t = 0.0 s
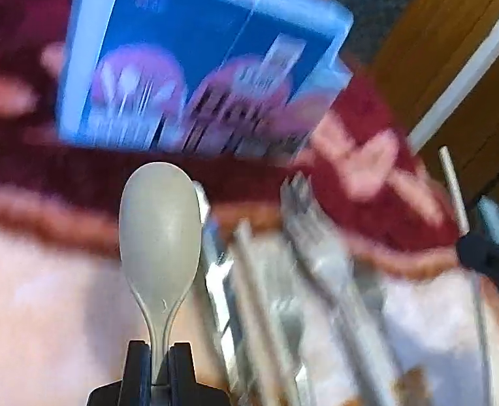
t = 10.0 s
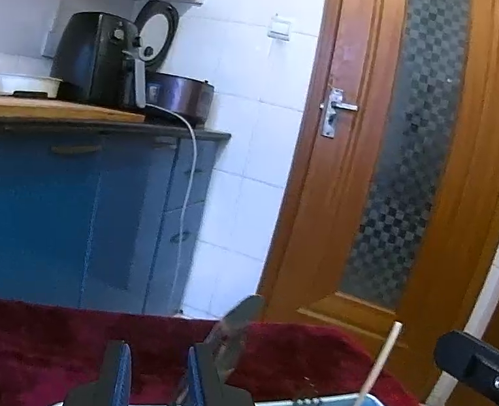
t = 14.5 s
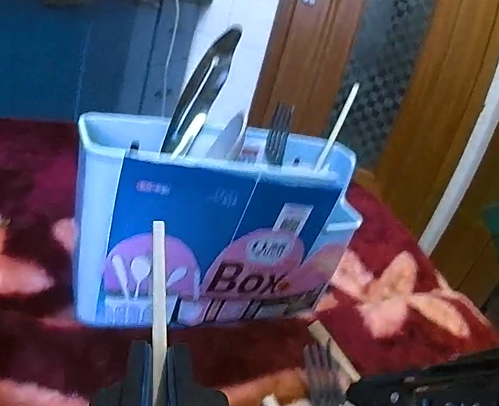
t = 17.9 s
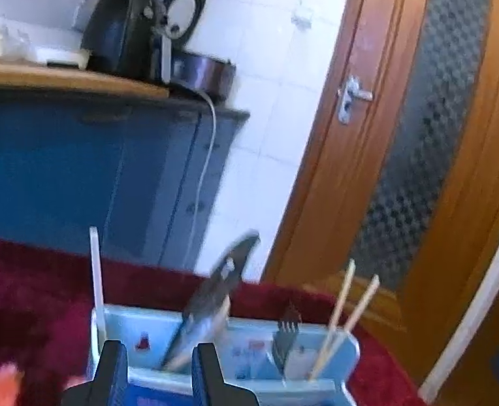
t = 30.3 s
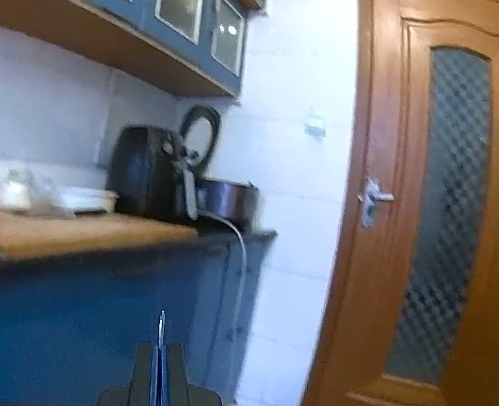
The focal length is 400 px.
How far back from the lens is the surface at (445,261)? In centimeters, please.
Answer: Around 139.0 centimetres.
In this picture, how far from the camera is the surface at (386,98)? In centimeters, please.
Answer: Somewhere near 147.1 centimetres.
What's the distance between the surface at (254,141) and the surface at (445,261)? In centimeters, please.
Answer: Just about 90.0 centimetres.
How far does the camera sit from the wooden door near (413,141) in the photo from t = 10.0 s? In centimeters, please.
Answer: I'd say 137.8 centimetres.
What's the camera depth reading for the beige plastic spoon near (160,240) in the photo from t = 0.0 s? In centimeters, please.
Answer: Somewhere near 12.9 centimetres.
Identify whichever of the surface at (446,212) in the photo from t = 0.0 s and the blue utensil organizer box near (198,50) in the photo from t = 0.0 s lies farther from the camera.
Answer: Looks like the surface at (446,212) in the photo from t = 0.0 s.
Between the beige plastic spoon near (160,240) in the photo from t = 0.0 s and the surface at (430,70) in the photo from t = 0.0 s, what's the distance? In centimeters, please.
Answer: 162.2 centimetres
